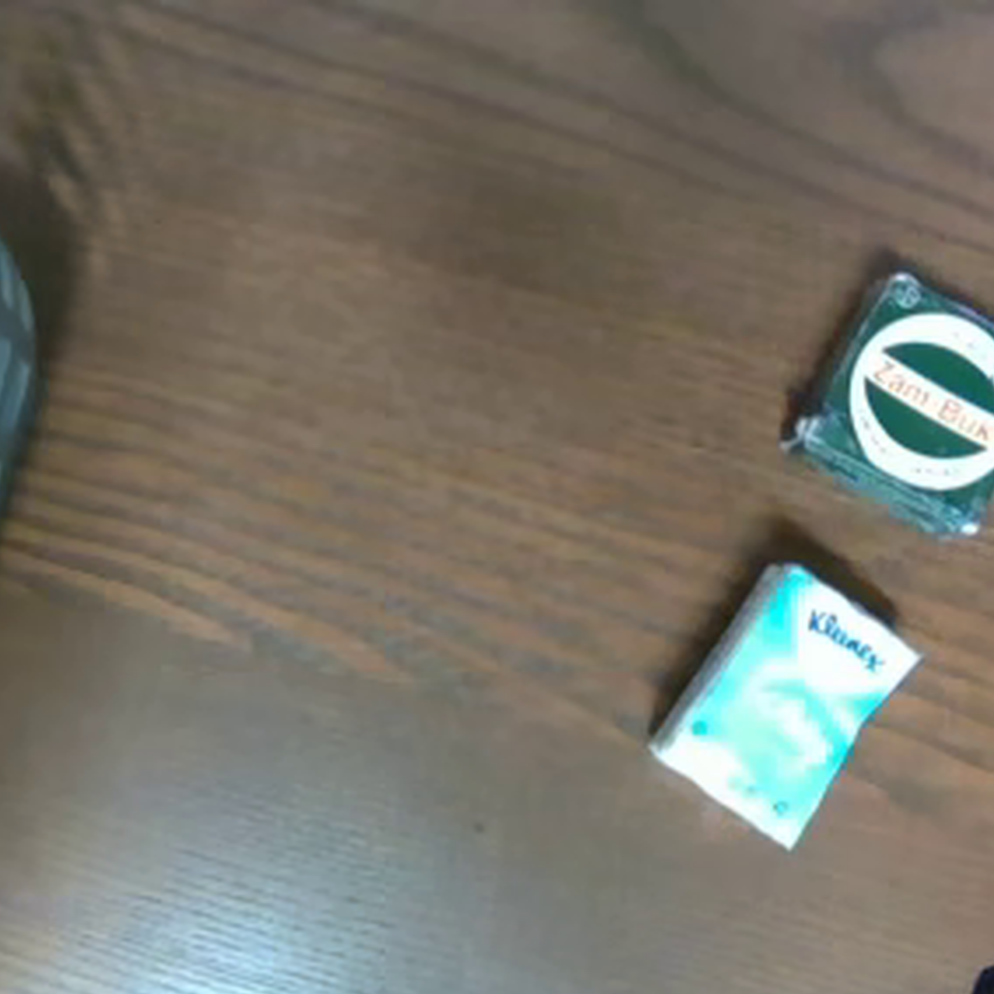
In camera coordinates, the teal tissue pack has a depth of 13.7 in.
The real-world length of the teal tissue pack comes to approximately 2.9 in.
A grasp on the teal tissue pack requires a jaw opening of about 2.0 in.
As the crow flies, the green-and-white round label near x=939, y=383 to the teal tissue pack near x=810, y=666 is 4.0 in.
